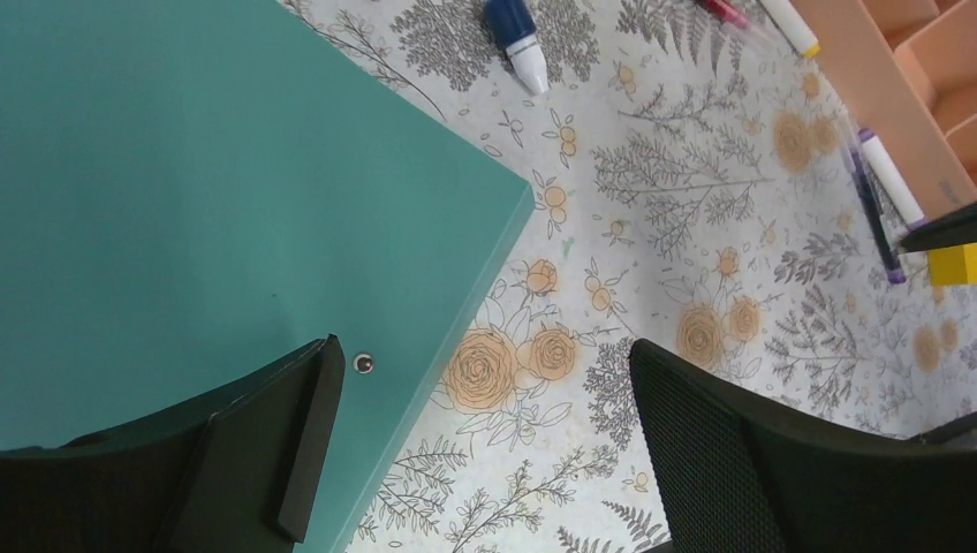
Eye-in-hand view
Would the teal folder seen at (249, 212) survive a crop that discards the left half of the image? Answer: no
If I push the teal folder seen at (249, 212) from its right side, will it move away from the centre or toward the centre of the photo? Answer: away from the centre
